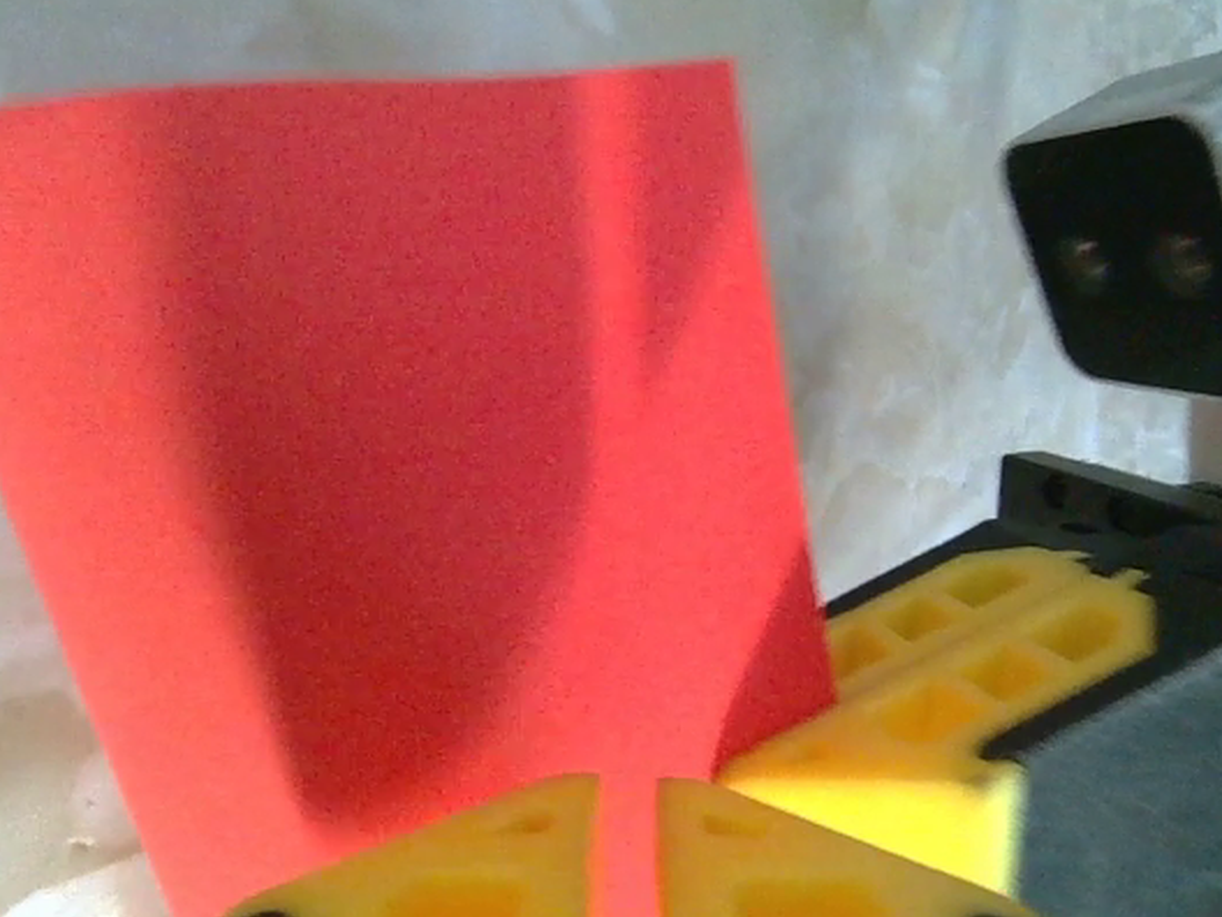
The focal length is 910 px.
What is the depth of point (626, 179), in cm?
10.1
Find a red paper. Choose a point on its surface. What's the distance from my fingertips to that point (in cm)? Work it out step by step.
Where the fingertips would meet: at (629, 821), depth ≈ 9.4 cm
Red paper: at (371, 390), depth ≈ 9.4 cm
Ahead = object depth − fingertip depth = 9.4 − 9.4 = 0.0 cm
Right of the fingertips ≈ -2.6 cm
Down from the fingertips ≈ -4.4 cm
Distance = √(ahead² + right² + down²) = √(0.0² + (-2.6)² + (-4.4)²) = 5.1 cm
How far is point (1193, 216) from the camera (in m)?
0.116
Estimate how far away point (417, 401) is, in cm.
9.6
